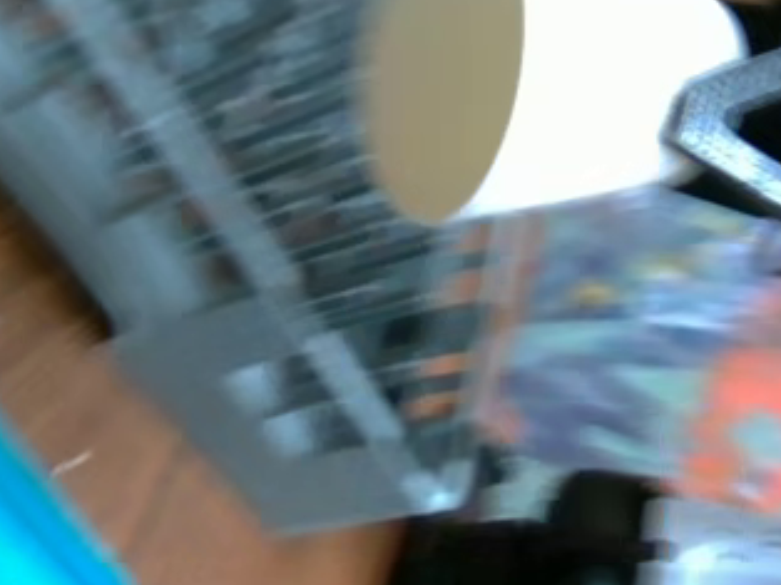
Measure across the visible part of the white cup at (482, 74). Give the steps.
Actual size ≈ 8.2 cm
Endpoints: (364, 74), (695, 74)
Apparent size = 695 − 364 = 331 px
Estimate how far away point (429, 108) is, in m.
0.187
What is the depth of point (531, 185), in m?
0.194
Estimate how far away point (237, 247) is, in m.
0.306
